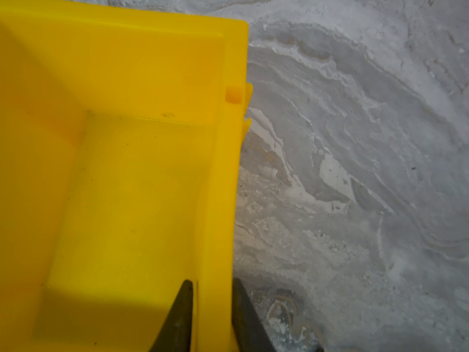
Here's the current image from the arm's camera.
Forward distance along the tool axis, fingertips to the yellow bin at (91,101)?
0.086 m in the pointing direction.
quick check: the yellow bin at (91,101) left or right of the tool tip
I'm going with left.
